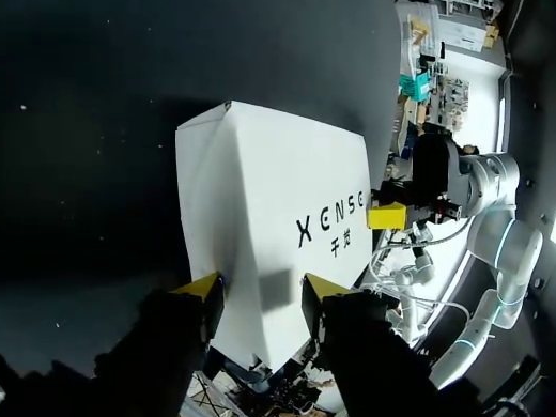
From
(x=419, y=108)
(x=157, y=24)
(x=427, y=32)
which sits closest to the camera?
(x=157, y=24)

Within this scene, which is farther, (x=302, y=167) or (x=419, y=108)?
(x=419, y=108)

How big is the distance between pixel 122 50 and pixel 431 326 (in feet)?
17.552

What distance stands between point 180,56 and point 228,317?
13.9 centimetres

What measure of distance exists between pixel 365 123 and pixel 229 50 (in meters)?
0.301

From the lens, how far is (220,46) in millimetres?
104

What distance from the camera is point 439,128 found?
3365 mm

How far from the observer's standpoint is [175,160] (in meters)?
0.112

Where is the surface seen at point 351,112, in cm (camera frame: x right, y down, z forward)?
(10.4, -13.1, 28.2)

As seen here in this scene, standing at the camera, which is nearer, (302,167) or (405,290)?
(302,167)

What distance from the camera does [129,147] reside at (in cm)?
8.8

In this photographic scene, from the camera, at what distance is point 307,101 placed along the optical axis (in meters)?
0.190

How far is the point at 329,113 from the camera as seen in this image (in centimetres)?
23.2

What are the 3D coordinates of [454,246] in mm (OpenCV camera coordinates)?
(3758, 871, 3660)

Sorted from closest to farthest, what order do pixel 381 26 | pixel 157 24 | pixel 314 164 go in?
pixel 157 24, pixel 314 164, pixel 381 26

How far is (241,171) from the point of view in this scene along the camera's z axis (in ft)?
0.276

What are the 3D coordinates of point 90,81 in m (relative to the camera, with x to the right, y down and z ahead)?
(-0.079, -0.053, 0.059)

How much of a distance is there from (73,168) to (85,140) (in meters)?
0.014

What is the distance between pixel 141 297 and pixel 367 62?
408 millimetres

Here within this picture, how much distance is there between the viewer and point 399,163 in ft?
13.185

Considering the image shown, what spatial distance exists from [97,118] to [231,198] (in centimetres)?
7.2

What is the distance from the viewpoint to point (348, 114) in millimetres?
274

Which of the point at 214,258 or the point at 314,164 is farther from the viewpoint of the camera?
the point at 314,164
